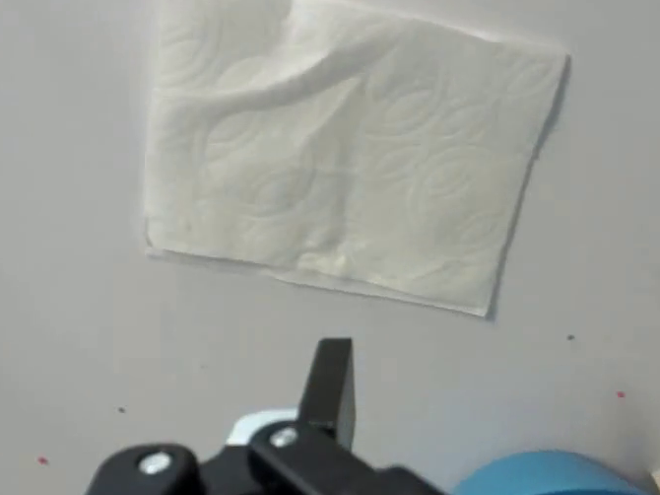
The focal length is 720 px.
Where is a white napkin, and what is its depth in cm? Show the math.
Position in the image: (349, 116)
Edges: (152, 99), (520, 190)
Apparent size = √((520 - 152)² + (190 - 99)²) = 379 px
Physical size ≈ 18.0 cm
Depth = focal length · physical size / apparent size = 720 · 18.0 / 379 = 34.2 cm
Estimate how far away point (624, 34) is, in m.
0.335
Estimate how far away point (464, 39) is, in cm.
32.6
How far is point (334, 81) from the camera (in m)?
0.331
